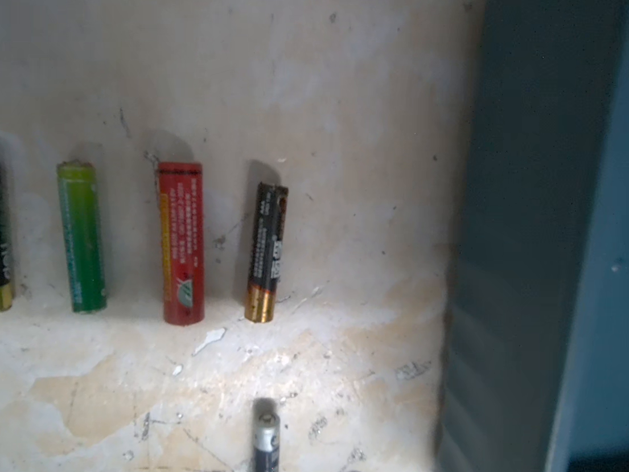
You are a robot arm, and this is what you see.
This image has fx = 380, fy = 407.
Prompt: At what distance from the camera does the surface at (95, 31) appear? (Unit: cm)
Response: 11.2

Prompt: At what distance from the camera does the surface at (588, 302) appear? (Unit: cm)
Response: 7.9

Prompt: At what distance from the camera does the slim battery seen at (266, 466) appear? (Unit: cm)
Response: 13.4

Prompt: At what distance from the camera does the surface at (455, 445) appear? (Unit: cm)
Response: 13.3

